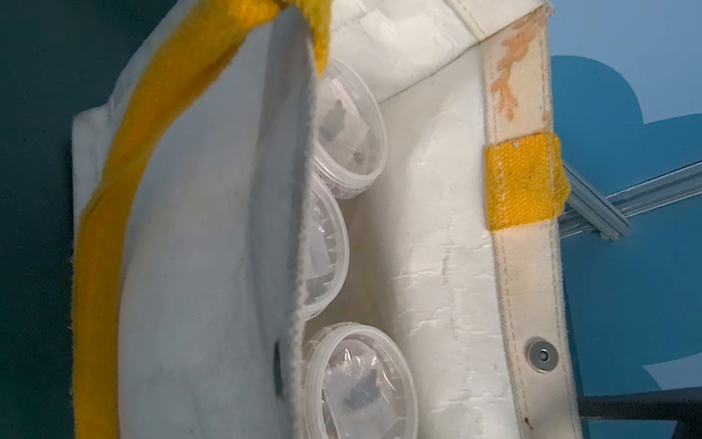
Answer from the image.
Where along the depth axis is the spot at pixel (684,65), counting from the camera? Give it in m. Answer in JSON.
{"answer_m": 0.63}
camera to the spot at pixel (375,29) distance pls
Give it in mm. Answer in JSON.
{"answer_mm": 188}
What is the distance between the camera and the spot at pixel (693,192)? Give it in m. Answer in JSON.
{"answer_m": 0.83}
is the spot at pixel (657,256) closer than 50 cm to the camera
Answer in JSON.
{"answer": false}
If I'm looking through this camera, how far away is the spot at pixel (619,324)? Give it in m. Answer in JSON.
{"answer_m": 0.85}
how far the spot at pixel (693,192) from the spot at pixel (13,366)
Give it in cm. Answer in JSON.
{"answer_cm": 99}
